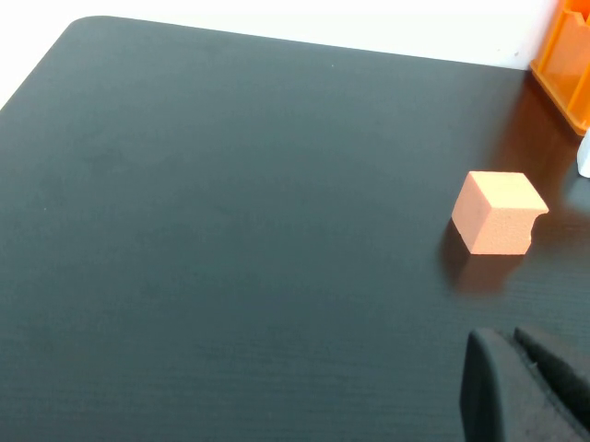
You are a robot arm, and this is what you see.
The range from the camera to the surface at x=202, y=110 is 0.430 m.
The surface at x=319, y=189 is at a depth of 0.372 m.
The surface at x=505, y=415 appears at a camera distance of 0.077 m.
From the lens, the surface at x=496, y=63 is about 0.578 m away.
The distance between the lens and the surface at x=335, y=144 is 0.419 m.
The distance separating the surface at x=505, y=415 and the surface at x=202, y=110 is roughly 0.384 m.
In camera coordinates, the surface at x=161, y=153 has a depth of 0.380 m.
